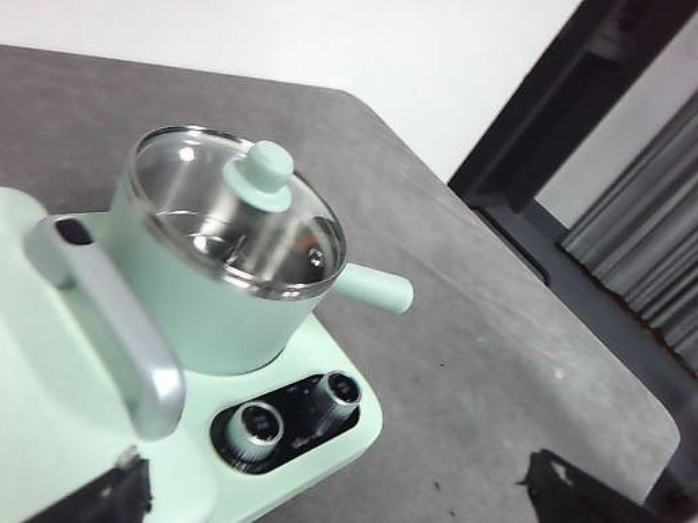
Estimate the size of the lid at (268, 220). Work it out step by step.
Physical size ≈ 15.2 cm
Edge pixels: (130, 161), (344, 253)
Size in the image = √((344 - 130)² + (253 - 161)²) = 233 px
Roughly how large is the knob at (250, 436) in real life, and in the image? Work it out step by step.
Physical size ≈ 3.7 cm
Edge pixels: (238, 457), (269, 406)
Size in the image = √((269 - 238)² + (457 - 406)²) = 60 px
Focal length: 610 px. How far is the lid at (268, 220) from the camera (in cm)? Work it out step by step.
Distance from the camera = focal length · physical size / size in the image = 610 · 15.2 / 233 = 39.8 cm
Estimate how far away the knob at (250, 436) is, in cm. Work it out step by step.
Distance from the camera = focal length · physical size / size in the image = 610 · 3.7 / 60 = 37.6 cm
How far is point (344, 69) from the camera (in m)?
1.065
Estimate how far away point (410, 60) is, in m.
1.169
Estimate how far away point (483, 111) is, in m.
1.537
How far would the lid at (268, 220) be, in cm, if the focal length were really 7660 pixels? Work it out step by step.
Distance from the camera = focal length · physical size / size in the image = 7660 · 15.2 / 233 = 499.7 cm
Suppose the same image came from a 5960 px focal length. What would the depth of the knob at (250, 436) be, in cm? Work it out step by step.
Distance from the camera = focal length · physical size / size in the image = 5960 · 3.7 / 60 = 367.5 cm
